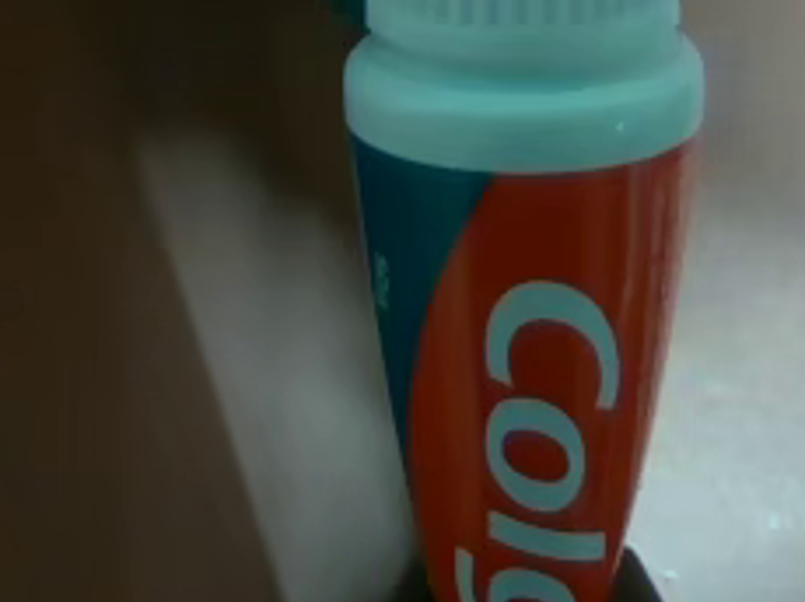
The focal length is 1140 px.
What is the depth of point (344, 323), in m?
0.150
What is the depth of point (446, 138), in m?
0.062
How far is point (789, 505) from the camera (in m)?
0.160
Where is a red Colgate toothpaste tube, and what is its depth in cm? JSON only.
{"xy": [526, 64], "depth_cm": 6.2}
